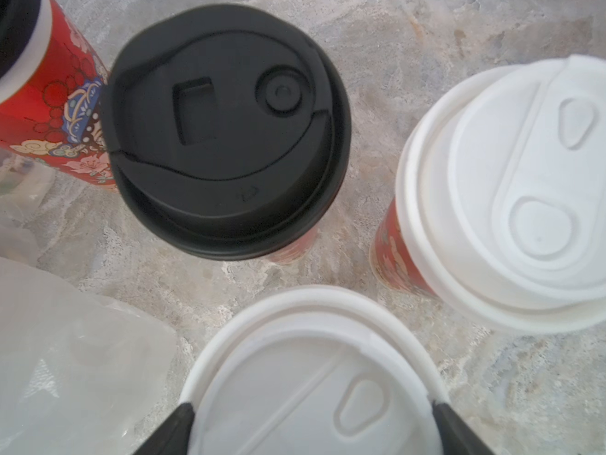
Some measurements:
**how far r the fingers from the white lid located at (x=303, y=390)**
16 millimetres

